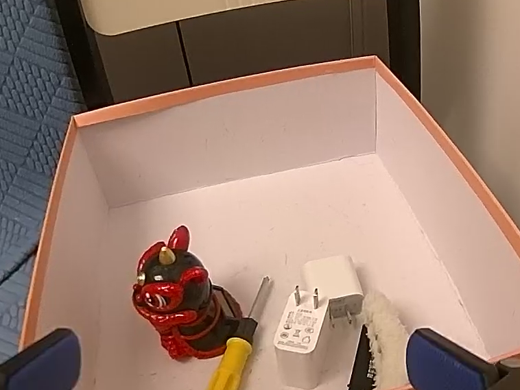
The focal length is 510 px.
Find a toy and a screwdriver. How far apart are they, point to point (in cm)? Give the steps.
Toy: pixel (195, 315), depth ~ 35.6 cm
Screwdriver: pixel (222, 389), depth ~ 33.6 cm
Gap in the image plane ~ 5.3 cm
Depth gap = 35.6 - 33.6 = 2.0 cm
Distance = sqrt(gap in the image plane**2 + depth gap**2) = sqrt(5.3**2 + 2.0**2) = 5.7 cm
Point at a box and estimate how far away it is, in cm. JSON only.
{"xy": [279, 170], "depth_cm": 53.7}
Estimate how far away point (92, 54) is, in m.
0.442
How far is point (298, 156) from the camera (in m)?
0.528
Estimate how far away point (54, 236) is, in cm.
34.8
